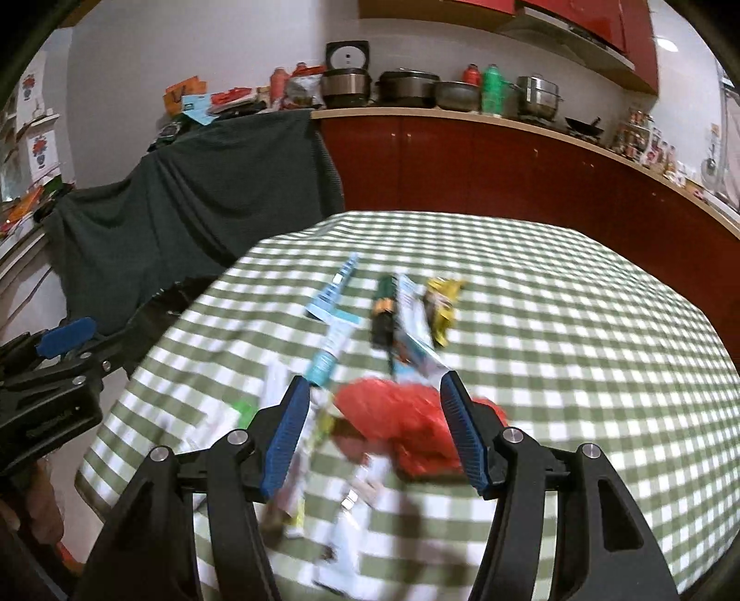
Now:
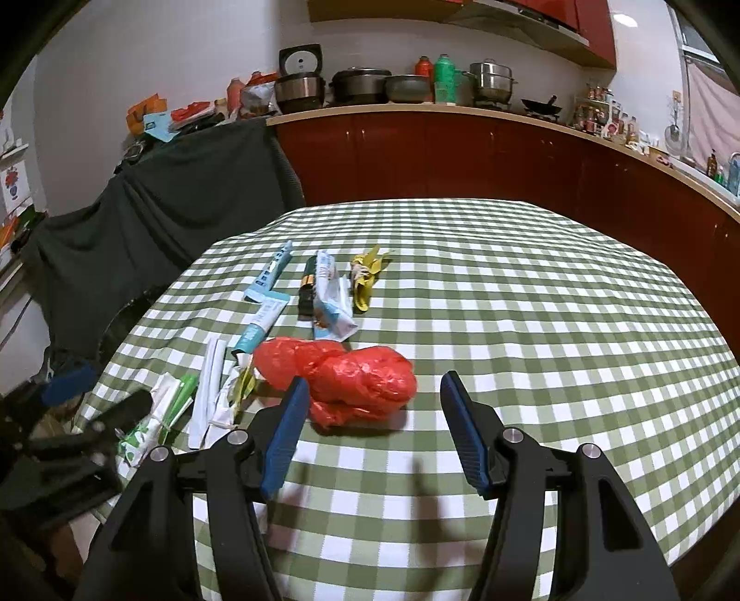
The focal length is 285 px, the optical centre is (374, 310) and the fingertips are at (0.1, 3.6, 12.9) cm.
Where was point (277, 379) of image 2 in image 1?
[364, 424]
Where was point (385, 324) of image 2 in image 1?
[463, 362]
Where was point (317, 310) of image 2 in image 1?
[400, 343]
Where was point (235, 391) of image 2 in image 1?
[312, 433]
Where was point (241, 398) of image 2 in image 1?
[317, 440]
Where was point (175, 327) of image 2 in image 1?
[221, 337]
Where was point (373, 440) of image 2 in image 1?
[458, 488]
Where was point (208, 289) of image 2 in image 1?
[259, 296]
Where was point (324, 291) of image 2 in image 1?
[409, 324]
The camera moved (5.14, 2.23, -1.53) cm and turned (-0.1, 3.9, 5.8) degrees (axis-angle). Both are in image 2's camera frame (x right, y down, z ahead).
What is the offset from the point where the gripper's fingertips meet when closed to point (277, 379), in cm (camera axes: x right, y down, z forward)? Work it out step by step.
In image 1: (364, 424)
Lens distortion: too large to triangulate
Depth by eye ≈ 16.0 cm
Right of the camera ≈ -5.8 cm
Down from the camera ≈ 4.1 cm
From the fingertips = (right, down, depth) - fingertips = (-5.8, 4.1, 16.0) - (0.1, 3.6, 12.9) = (-5.9, 0.5, 3.1) cm
Between the fingers? no
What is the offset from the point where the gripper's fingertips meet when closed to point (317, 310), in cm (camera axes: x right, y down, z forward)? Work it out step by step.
In image 1: (400, 343)
Lens distortion: small
With the camera's turn undone = (400, 343) rotated by (0.1, -3.9, -5.8) degrees = (384, 341)
Disparity in x = 384 - 317 = 67 px
Pixels from centre = 384 - 374 = 10 px
Depth = (focal length × move right - pixels from centre × move ahead) / disparity = (285 × 5.14 - 10 × (-1.53)) / 67 = (1464.9 - (-15.3)) / 67 = 1480.2 / 67 = 22.1 cm
Right of the camera = (x - centre x) × depth / focal length = (317 - 374) × 22.1 / 285 = -4.4 cm
Down from the camera = (y - centre y) × depth / focal length = (310 - 310) × 22.1 / 285 = 0.0 cm
From the fingertips = (right, down, depth) - fingertips = (-4.4, 0.0, 22.1) - (0.1, 3.6, 12.9) = (-4.5, -3.6, 9.2) cm
Between the fingers? no
